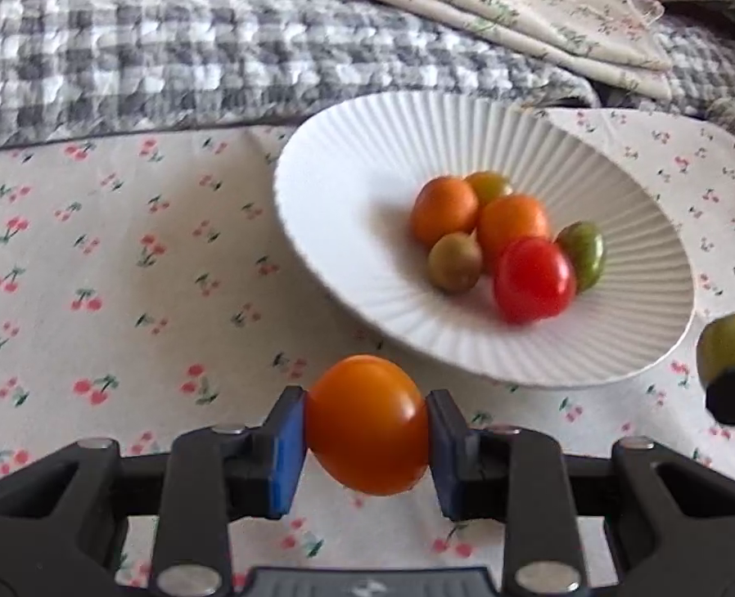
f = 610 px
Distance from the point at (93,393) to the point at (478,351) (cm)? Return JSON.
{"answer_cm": 15.2}
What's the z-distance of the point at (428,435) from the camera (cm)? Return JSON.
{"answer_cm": 13.8}
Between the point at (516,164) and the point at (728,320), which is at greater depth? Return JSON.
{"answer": "point at (516,164)"}
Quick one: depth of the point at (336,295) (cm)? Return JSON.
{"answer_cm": 22.5}
